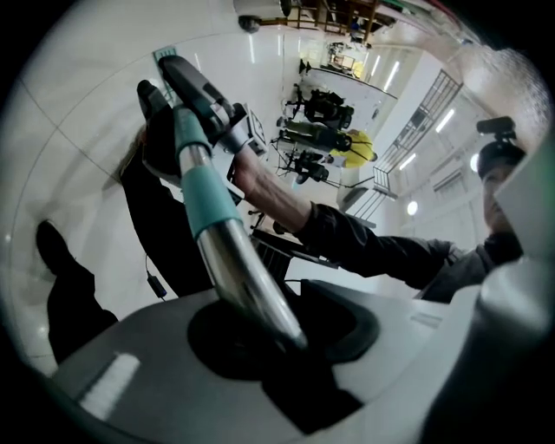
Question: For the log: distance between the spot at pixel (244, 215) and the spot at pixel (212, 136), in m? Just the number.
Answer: 1.62

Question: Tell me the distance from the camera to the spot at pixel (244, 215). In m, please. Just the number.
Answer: 1.70

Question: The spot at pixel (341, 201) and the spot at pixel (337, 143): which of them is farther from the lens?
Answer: spot at pixel (341, 201)

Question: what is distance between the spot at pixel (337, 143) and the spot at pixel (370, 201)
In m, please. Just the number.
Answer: 3.41

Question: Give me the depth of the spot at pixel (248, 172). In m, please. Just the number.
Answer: 0.20

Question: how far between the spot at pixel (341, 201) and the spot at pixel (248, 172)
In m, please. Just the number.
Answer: 4.47

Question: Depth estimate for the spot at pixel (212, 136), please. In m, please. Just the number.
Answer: 0.13

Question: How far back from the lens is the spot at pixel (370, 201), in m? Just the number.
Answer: 3.92

